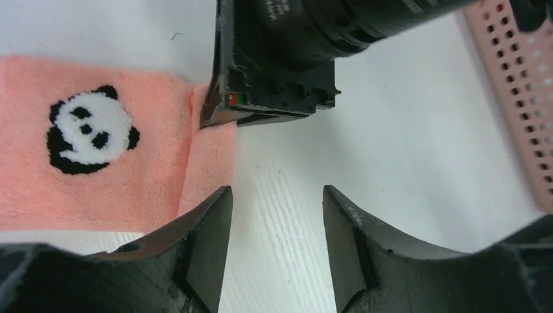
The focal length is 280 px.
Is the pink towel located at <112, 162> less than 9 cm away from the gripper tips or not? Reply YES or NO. NO.
